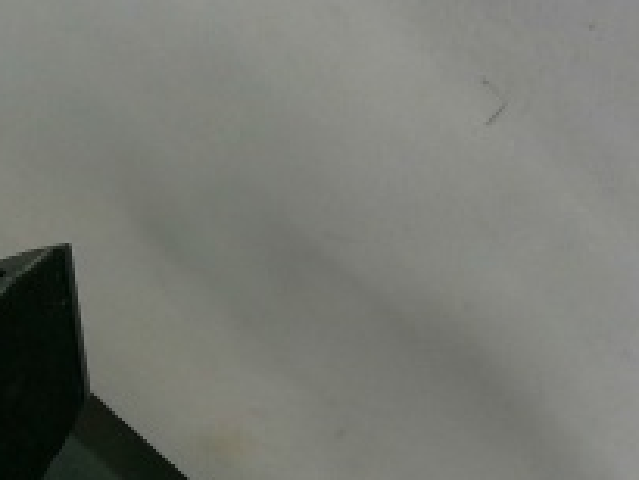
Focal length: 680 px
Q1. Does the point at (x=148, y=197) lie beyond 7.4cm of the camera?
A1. yes

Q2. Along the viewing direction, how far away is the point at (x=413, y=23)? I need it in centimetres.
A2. ~12.6cm

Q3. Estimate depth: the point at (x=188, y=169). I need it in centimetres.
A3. ~13.4cm

